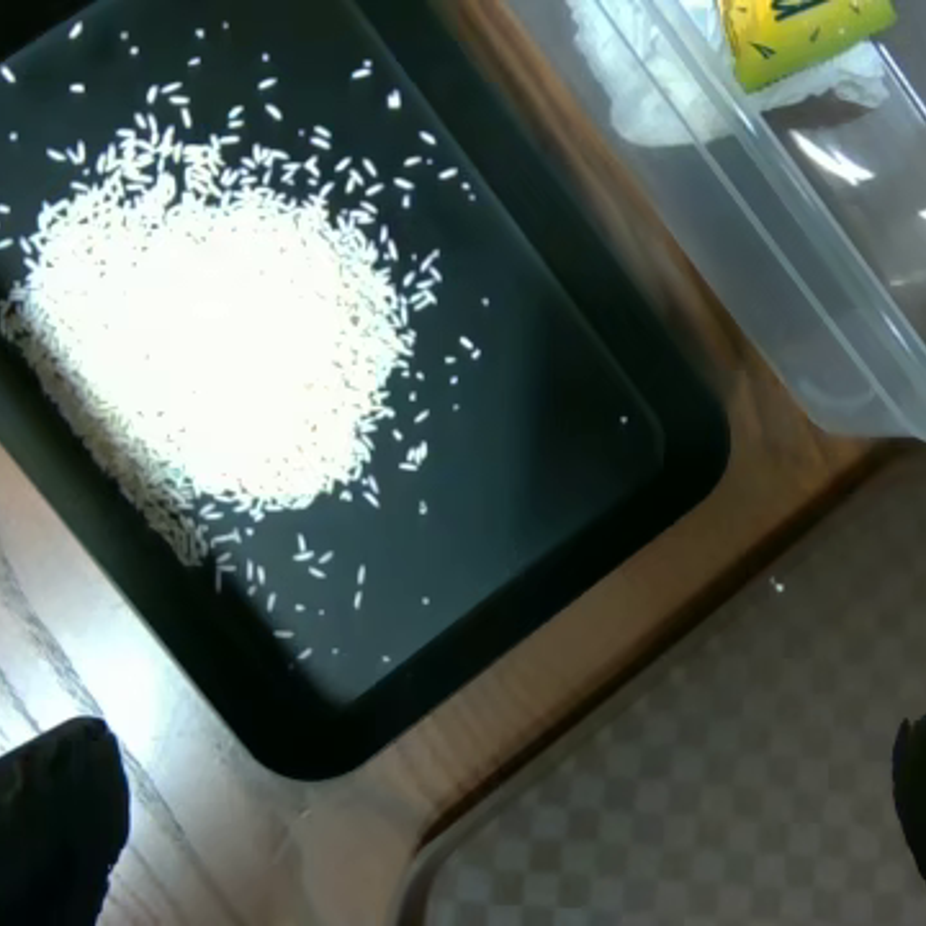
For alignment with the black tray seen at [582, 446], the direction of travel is right.
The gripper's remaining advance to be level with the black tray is eight inches.
